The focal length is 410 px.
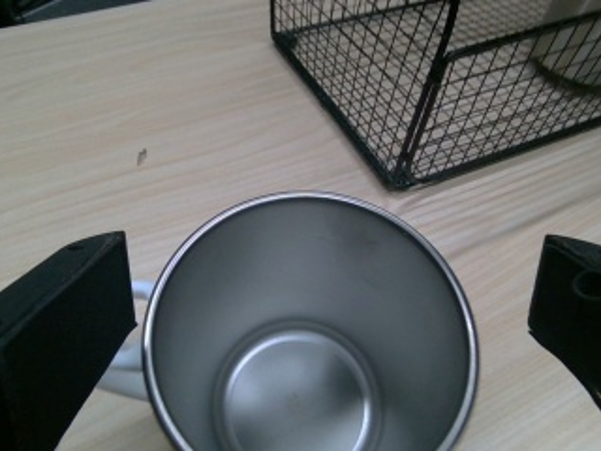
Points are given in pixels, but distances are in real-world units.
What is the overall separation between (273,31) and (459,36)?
0.175 m

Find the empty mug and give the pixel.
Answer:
(310, 320)

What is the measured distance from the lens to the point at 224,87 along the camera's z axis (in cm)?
32.9

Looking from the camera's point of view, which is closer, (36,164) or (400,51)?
(36,164)

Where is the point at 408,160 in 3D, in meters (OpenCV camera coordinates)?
(0.065, -0.039, 0.245)

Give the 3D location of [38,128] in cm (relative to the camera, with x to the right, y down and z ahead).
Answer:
(-19.2, -7.1, 29.3)

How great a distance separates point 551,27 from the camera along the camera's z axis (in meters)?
0.200

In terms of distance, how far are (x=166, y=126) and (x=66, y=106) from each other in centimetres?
8.4

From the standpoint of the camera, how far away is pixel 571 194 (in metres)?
0.273

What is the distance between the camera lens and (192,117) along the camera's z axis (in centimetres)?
30.6

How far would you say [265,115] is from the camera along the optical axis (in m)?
0.309

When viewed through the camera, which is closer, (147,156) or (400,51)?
(147,156)

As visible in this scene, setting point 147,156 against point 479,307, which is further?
point 147,156

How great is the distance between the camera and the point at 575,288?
73 mm

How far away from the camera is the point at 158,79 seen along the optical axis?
331mm

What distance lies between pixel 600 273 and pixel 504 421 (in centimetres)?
15.2

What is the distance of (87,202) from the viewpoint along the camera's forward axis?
25.5 centimetres

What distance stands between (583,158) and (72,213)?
0.349m
